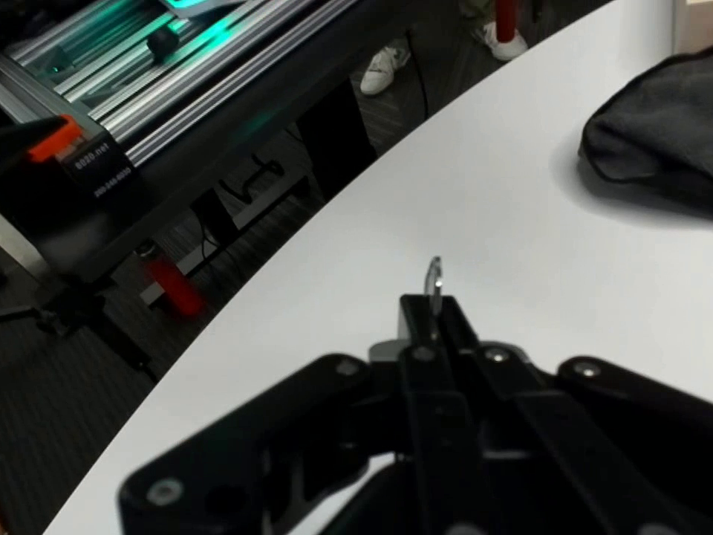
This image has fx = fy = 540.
Estimate the true distance between the point at (336, 348) and the dark cloth at pixel (702, 134). Roughly is fine.
Answer:
Around 260 mm
What distance separates the dark cloth at pixel (702, 134) from the camera? Roughly is fine.
Answer:
Around 342 mm
Is the point at (359, 301) nearer the camera than the point at (710, 294), or is it the reverse?
Answer:
The point at (710, 294)
Depth of the point at (336, 348) from the viewer? Roughly is fine.
Answer:
Around 362 mm
what is distance of the point at (636, 340) to the camera
Roughly is fine.
Answer:
Around 316 mm
